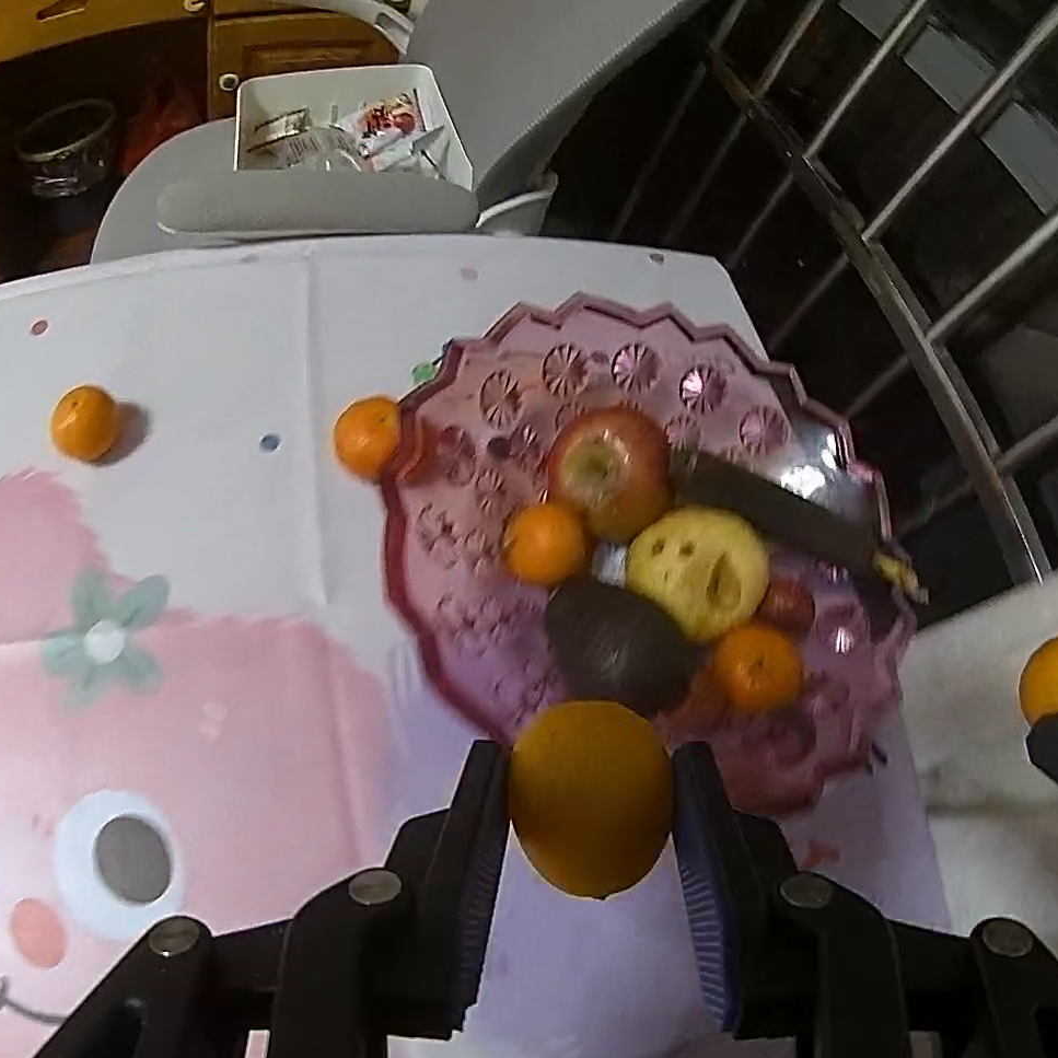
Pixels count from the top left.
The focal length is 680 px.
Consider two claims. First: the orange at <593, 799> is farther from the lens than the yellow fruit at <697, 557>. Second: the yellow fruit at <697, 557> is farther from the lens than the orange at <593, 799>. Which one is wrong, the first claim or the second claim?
the first claim
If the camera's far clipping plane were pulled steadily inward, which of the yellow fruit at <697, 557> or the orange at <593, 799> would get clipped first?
the yellow fruit
